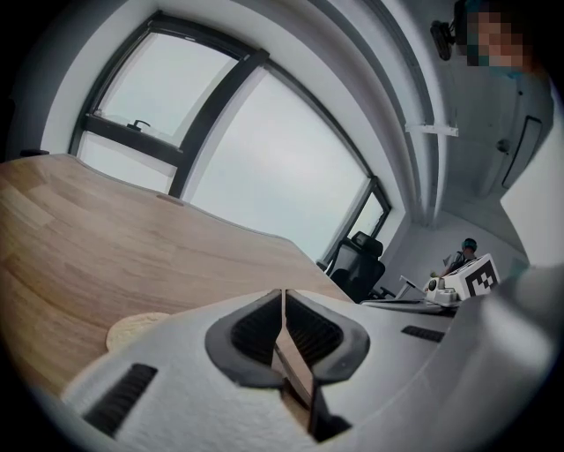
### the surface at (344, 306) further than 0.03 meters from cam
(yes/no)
Yes

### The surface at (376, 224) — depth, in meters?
Approx. 2.025 meters

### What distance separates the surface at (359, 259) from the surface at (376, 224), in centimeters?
Approx. 122.5 centimeters

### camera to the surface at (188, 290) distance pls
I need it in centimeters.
Approx. 18.5 centimeters

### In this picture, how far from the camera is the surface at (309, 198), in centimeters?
Approx. 120.7 centimeters

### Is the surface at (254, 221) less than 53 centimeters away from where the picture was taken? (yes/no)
No

